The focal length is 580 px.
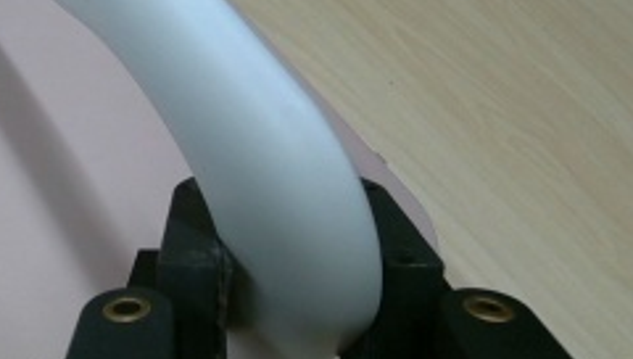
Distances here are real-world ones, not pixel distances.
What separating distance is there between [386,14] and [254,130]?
1.101ft

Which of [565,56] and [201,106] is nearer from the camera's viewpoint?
[201,106]

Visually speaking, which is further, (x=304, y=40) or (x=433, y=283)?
(x=304, y=40)

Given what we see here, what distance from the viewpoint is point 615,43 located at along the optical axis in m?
0.40

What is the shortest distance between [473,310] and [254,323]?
0.101ft

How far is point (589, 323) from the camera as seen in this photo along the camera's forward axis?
1.042 ft

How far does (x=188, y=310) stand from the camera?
2.98 inches

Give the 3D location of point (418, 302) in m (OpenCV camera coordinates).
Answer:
(0.013, 0.016, 0.080)

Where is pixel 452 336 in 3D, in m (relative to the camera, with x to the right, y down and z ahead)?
(0.015, 0.018, 0.070)

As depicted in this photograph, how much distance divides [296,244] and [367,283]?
0.45 inches

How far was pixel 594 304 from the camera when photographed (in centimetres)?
32.2

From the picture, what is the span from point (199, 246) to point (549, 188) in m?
0.31

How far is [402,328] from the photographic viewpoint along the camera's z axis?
0.264ft

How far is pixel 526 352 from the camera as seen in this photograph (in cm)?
6.8

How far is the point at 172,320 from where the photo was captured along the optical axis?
0.07 meters

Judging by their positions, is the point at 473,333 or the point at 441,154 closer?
the point at 473,333

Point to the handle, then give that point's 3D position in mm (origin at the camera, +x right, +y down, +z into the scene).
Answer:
[222, 93], at (-12, -11, 72)

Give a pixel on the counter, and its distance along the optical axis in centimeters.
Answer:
(512, 38), 39.1 centimeters

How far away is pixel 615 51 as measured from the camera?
15.57 inches
